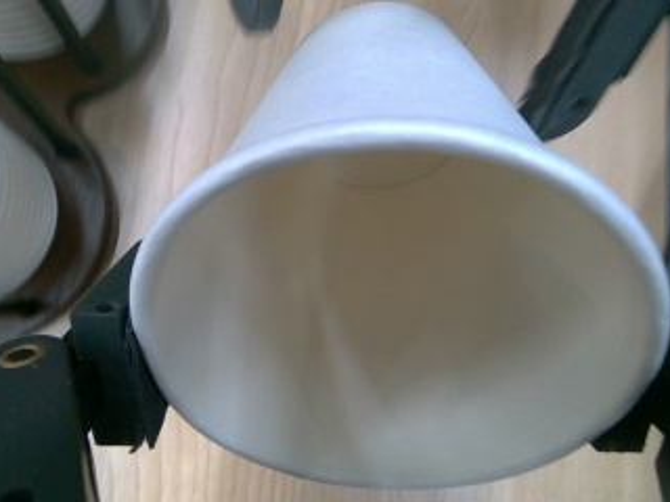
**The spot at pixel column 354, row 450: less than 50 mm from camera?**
nope

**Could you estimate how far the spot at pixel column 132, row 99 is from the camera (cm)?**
19.6 cm

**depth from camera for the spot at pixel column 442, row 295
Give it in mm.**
109 mm

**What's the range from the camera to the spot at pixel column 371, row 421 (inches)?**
3.7 in

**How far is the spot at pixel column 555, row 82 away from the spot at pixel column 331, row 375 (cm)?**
7.5 cm

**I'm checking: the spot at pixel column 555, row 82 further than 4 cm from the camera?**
yep

